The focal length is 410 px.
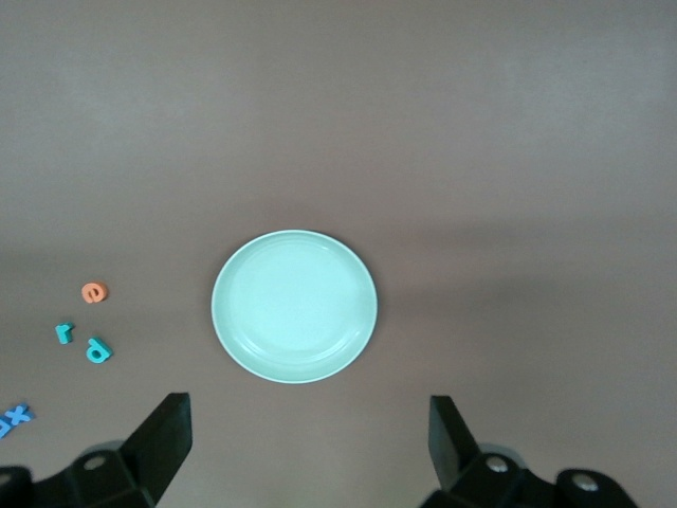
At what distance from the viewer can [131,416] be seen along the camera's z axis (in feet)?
1.788

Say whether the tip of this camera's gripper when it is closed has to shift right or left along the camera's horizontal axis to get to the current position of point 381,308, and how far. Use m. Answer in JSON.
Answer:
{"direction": "right", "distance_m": 0.062}

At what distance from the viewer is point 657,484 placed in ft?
2.016

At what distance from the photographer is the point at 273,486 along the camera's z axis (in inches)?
22.96

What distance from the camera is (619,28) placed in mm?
460

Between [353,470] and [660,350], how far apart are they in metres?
0.461

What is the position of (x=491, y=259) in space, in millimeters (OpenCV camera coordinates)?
(190, 5, 518)

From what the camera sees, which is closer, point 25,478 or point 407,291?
point 25,478

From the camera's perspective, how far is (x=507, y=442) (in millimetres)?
583

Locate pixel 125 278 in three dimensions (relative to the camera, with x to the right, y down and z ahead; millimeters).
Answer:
(-265, 28, 499)

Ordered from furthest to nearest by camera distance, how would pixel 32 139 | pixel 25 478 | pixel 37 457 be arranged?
pixel 37 457, pixel 32 139, pixel 25 478

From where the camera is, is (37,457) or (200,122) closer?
(200,122)

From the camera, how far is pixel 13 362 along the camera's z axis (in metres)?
0.516

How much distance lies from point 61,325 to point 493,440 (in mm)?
596

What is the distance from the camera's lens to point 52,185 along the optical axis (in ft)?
1.534

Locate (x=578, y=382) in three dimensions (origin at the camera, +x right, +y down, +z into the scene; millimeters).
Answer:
(331, 178, 568)

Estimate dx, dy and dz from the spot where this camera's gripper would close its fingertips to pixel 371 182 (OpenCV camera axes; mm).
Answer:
(47, -146, 323)

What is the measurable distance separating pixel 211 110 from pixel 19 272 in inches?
12.02

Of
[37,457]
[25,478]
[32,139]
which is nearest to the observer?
[25,478]

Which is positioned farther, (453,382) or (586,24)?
(453,382)

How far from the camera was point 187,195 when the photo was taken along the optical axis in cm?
47.9

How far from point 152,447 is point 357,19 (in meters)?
0.457

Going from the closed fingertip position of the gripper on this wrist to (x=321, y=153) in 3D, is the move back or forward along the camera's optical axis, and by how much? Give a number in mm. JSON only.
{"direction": "forward", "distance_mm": 312}

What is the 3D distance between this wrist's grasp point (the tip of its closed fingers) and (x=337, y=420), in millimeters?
433

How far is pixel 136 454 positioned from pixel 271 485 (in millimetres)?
546

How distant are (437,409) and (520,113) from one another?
17.38 inches

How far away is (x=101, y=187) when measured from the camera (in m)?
0.471
